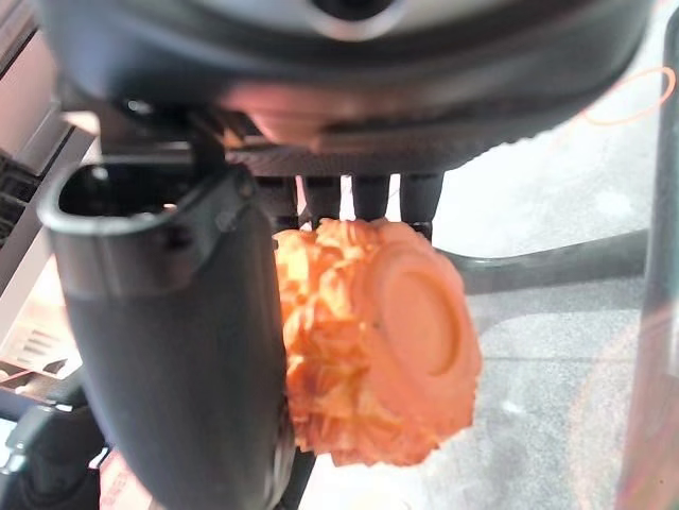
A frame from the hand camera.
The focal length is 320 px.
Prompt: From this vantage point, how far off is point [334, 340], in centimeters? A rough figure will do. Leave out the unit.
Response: 8

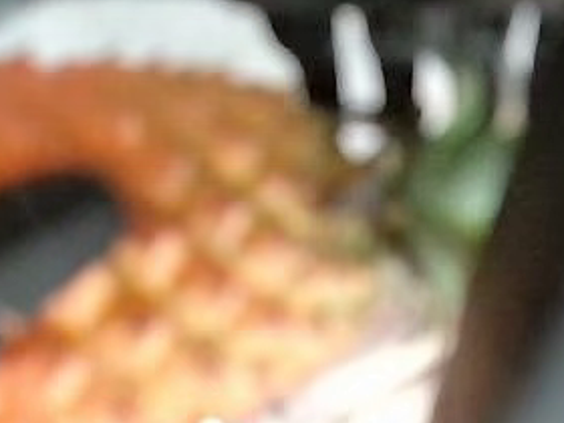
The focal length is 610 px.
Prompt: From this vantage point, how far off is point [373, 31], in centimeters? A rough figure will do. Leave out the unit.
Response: 14

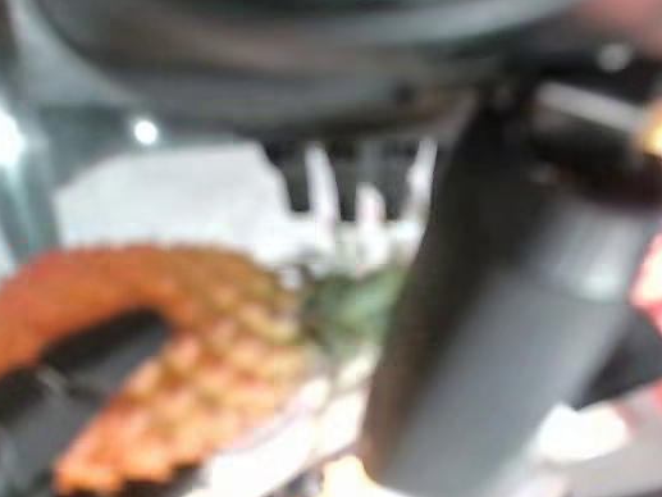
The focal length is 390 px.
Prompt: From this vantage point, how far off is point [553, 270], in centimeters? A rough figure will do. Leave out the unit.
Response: 5

